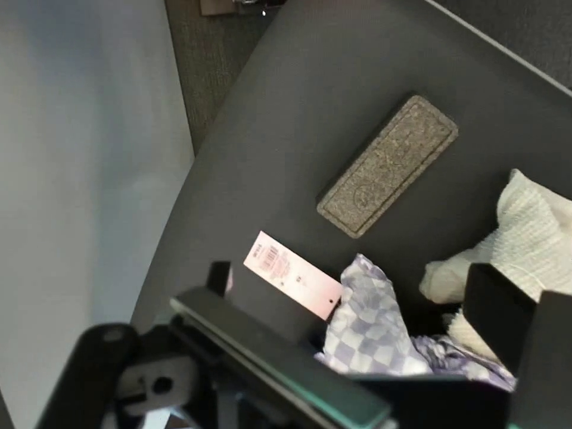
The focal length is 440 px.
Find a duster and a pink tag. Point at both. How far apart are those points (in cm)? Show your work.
Duster: at (388, 167), depth ~ 38.5 cm
Pink tag: at (295, 276), depth ~ 44.4 cm
Difference across the image ~ 13.0 cm
Depth difference = 44.4 - 38.5 = 5.9 cm
Straight-line distance = sqrt(difference across the image**2 + depth difference**2) = sqrt(13.0**2 + 5.9**2) = 14.3 cm
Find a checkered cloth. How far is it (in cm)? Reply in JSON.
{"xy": [370, 328], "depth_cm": 37.8}
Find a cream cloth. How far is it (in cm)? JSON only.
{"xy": [534, 238], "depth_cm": 34.2}
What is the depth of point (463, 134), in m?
0.377
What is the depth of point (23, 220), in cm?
50.5
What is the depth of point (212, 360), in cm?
9.6
